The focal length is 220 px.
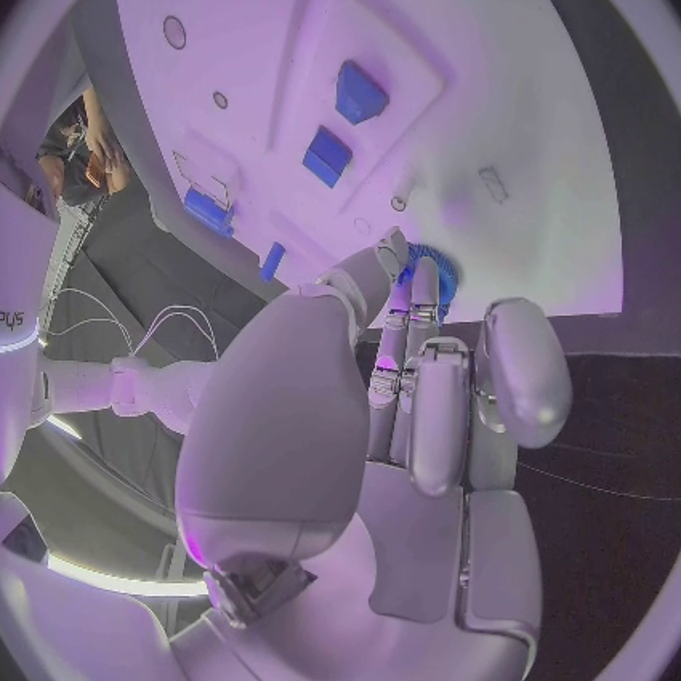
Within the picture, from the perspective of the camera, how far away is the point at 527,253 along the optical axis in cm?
9.8

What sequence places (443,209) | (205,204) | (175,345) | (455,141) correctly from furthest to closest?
(175,345) > (205,204) > (443,209) > (455,141)

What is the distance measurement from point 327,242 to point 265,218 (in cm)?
8.4

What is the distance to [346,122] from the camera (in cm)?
9.0

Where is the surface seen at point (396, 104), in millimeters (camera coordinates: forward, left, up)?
(72, -24, 84)

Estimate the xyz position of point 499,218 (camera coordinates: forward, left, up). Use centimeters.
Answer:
(9.5, -8.9, 5.5)

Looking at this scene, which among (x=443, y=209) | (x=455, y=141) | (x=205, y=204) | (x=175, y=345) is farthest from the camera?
(x=175, y=345)

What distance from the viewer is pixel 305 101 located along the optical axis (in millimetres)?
89

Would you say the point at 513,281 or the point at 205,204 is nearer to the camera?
the point at 513,281

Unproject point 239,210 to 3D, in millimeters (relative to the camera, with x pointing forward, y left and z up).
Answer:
(240, 129, 131)

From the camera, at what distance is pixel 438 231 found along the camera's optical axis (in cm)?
12.7

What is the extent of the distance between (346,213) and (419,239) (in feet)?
0.19

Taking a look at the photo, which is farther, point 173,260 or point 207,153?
point 173,260

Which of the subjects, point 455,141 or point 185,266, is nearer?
point 455,141

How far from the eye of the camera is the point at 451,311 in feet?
0.62

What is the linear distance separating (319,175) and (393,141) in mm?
43

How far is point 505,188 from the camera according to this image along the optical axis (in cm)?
8.0

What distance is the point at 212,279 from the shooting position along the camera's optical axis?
3.794 feet

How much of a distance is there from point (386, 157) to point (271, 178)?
10.6 centimetres

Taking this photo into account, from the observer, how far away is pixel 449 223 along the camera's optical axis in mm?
117

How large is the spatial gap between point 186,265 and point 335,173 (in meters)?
1.41

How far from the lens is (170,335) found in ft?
3.32

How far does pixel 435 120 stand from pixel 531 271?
97mm
